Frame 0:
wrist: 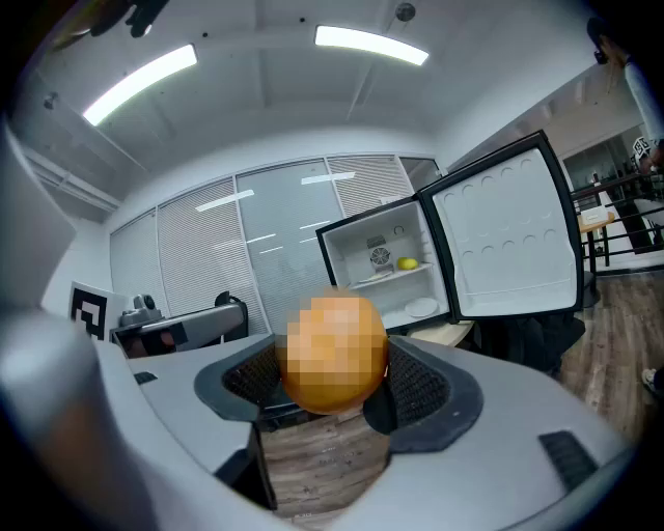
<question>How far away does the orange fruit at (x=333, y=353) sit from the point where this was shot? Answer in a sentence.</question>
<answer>The orange fruit at (x=333, y=353) appears at a camera distance of 0.07 m.</answer>
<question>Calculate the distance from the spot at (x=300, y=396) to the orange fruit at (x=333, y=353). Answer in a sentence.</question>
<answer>Taking depth into account, the spot at (x=300, y=396) and the orange fruit at (x=333, y=353) are 0.03 m apart.</answer>
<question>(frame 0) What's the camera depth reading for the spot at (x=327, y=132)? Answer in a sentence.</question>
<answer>The distance between the lens and the spot at (x=327, y=132) is 1.85 m.</answer>
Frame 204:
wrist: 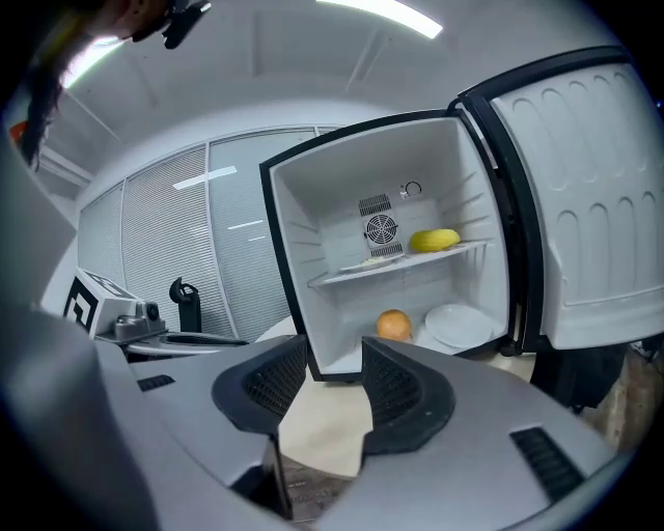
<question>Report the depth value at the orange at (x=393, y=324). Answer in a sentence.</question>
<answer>In camera coordinates, the orange at (x=393, y=324) has a depth of 0.28 m.</answer>
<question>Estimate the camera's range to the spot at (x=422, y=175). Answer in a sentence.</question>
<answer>In this image, the depth of the spot at (x=422, y=175) is roughly 0.37 m.</answer>
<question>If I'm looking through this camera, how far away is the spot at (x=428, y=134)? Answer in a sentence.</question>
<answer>The spot at (x=428, y=134) lies at roughly 0.22 m from the camera.</answer>
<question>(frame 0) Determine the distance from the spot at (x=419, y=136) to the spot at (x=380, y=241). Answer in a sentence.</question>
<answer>The spot at (x=380, y=241) lies at a distance from the spot at (x=419, y=136) of about 2.92 m.</answer>
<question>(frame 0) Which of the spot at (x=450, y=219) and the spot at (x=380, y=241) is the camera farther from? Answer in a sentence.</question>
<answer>Out of the spot at (x=450, y=219) and the spot at (x=380, y=241), the one further from the camera is the spot at (x=380, y=241).</answer>
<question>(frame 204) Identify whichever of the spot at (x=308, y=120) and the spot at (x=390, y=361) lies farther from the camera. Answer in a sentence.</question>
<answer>From the camera's viewpoint, the farther of the spot at (x=308, y=120) and the spot at (x=390, y=361) is the spot at (x=308, y=120).</answer>
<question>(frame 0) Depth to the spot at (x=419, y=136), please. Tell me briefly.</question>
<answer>The spot at (x=419, y=136) is at a depth of 2.16 m.</answer>
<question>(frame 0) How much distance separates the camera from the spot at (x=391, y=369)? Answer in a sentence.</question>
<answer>From the lens, the spot at (x=391, y=369) is about 0.08 m away.</answer>
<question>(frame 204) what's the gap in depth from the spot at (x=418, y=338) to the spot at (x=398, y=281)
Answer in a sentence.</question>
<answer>The additional distance from the camera to the spot at (x=398, y=281), beyond the spot at (x=418, y=338), is 0.14 m.</answer>
